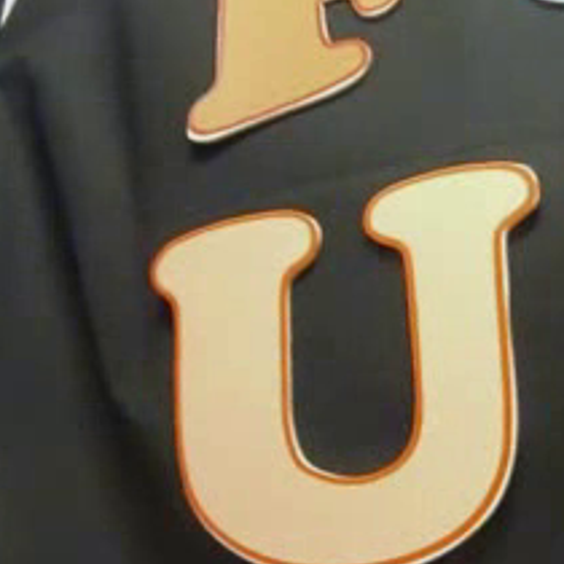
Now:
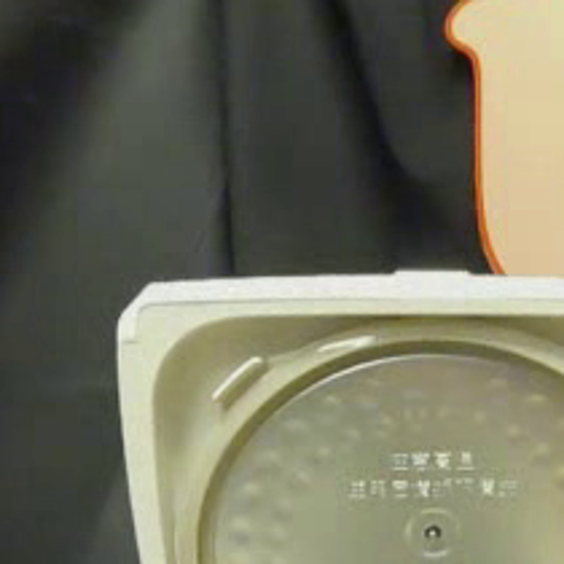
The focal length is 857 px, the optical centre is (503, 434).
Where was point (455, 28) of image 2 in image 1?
[159, 274]
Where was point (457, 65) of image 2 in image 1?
[162, 311]
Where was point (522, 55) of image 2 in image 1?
[214, 302]
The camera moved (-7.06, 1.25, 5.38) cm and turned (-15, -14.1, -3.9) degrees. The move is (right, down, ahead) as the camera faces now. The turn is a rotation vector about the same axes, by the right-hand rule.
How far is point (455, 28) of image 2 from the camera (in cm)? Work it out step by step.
Same point in image 1: (159, 274)
Lens distortion: too large to triangulate
Depth by eye ≈ 58.7 cm
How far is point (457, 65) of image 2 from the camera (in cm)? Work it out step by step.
Same point in image 1: (162, 311)
Lens distortion: too large to triangulate
Depth by eye ≈ 62.3 cm
